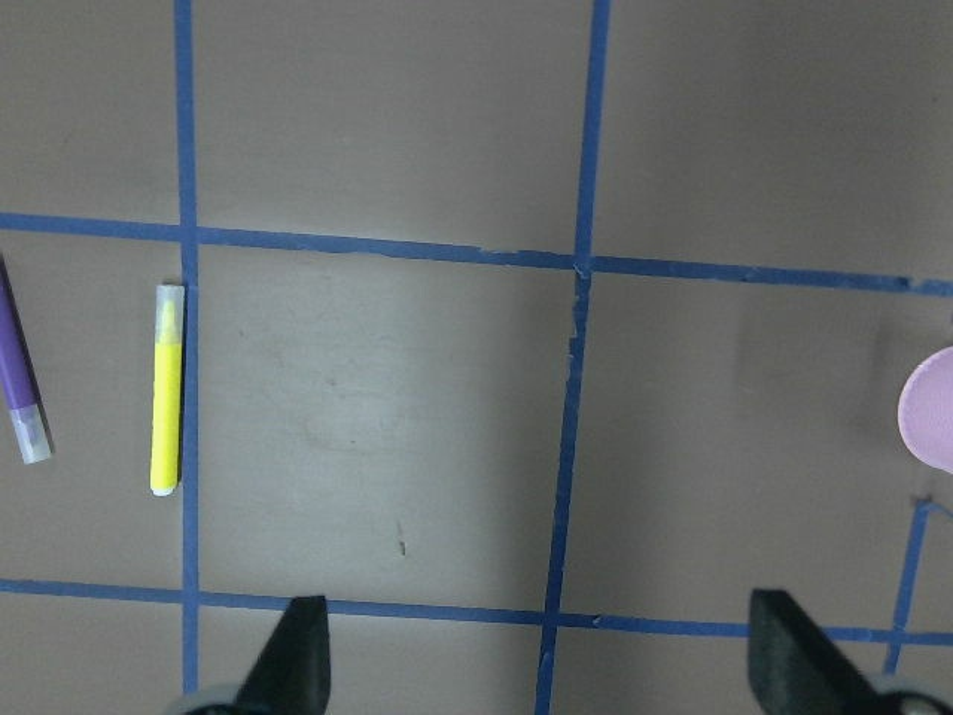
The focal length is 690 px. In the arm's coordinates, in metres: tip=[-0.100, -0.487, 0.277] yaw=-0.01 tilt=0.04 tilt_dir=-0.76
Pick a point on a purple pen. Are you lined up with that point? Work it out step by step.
Purple pen: at (15, 371)
Where the gripper would land: (491, 389)
Error right in the picture ≈ -0.291 m
Error up in the picture ≈ 0.020 m
Picture right, in the arm's axes = (cos(yaw), sin(yaw)) = (cos(-0.01), sin(-0.01)) = (1.000, -0.010)
Picture up, in the arm's axes = (-sin(yaw), cos(yaw)) = (0.010, 1.000)
Move = error right × picture right + error up × picture up = -0.291 × (1.000, -0.010) + 0.020 × (0.010, 1.000) = (-0.291, 0.023) m
New position = tip + move = (-0.100, -0.487) + (-0.291, 0.023) = (-0.391, -0.464) m
Distance to move = √((-0.291)² + 0.023²) = 0.292 m
Lined up (within 0.02 m)? 0.292 ≥ 0.02, so no
